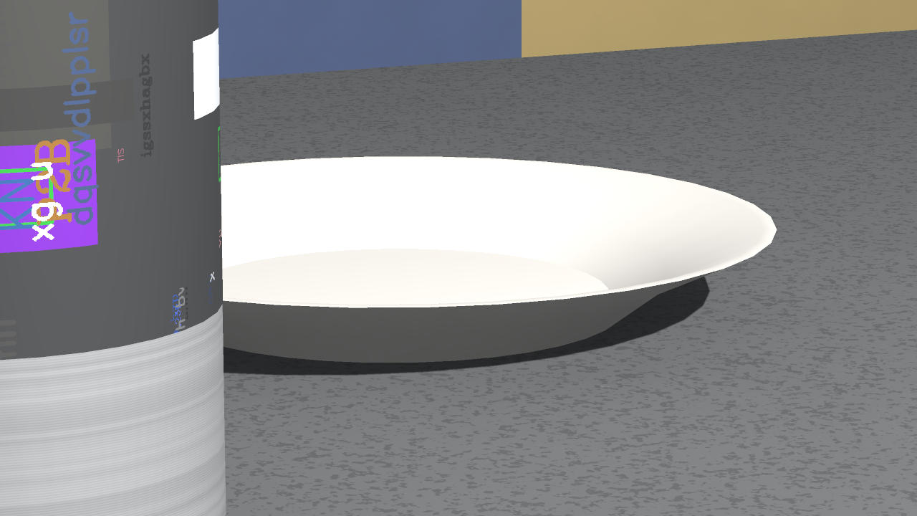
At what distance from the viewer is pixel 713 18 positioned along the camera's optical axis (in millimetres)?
3948

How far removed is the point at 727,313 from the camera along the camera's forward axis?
2.584 feet

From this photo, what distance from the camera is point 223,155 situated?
99.4 centimetres

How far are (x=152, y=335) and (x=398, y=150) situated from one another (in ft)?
1.367

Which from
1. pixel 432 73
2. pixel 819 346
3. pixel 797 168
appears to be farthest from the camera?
pixel 432 73

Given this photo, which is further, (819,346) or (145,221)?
(819,346)

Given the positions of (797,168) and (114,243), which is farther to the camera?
(797,168)

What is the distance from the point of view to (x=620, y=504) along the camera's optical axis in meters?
0.631

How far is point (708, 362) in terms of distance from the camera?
74.1 centimetres

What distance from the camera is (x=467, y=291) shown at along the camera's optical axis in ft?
2.602

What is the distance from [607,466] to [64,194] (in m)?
0.138

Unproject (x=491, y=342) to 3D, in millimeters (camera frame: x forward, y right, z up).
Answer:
(737, 7, -19)

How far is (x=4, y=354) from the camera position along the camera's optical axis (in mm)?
574

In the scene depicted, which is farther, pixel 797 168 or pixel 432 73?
pixel 432 73

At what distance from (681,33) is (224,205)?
10.264 feet

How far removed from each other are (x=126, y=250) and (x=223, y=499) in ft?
0.204

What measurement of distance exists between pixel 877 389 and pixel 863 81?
0.423m

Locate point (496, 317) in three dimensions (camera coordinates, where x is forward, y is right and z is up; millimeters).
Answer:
(719, 8, -13)

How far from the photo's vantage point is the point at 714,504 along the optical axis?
631 millimetres

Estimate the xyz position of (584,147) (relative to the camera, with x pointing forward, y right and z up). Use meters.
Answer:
(1.006, 0.038, 0.033)

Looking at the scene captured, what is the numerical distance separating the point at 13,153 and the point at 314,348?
0.178 meters

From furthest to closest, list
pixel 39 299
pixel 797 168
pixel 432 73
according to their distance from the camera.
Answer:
pixel 432 73 > pixel 797 168 > pixel 39 299

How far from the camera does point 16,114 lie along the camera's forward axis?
56.7 cm
